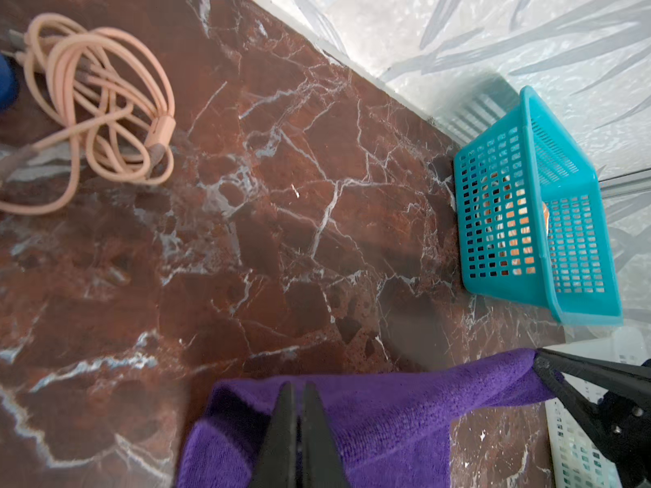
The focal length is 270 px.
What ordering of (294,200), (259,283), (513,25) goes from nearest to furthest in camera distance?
(259,283) → (294,200) → (513,25)

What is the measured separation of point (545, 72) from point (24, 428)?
1.918ft

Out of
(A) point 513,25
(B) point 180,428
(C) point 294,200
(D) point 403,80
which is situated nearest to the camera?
(B) point 180,428

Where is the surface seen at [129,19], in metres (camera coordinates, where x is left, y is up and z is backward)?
(0.134, 0.143, -0.174)

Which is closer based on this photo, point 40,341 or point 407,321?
point 40,341

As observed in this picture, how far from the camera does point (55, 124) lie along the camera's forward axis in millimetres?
141

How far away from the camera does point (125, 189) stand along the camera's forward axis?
160mm

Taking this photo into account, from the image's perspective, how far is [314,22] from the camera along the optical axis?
0.303 m

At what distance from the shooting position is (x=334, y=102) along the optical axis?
0.954 feet

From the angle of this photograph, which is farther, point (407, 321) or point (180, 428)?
point (407, 321)

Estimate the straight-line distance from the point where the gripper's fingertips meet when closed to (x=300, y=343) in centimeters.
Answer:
13.3

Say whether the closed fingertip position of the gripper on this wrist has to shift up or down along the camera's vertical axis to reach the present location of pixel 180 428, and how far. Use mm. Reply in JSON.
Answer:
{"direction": "down", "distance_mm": 56}

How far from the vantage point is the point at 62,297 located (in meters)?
0.134

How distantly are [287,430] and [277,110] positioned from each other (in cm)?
23.5

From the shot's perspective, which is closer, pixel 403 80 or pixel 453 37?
pixel 453 37

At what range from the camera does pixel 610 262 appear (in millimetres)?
519

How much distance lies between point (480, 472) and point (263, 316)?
356 mm

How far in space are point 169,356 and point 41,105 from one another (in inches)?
5.87

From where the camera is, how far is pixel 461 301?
1.289 ft

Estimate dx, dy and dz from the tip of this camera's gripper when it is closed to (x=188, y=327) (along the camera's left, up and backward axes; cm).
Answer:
(8.1, 0.0, -7.8)

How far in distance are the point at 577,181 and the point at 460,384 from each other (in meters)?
0.564

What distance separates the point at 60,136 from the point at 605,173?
0.893 m

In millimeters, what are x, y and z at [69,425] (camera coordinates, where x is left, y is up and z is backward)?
(133, -88, -130)

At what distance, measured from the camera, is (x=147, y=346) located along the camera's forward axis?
0.156 metres

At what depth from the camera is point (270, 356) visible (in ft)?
0.674

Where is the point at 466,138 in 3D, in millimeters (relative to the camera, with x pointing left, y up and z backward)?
(-247, 176, -512)

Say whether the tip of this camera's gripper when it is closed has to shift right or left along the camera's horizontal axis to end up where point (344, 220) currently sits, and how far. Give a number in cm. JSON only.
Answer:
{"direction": "right", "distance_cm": 2.6}
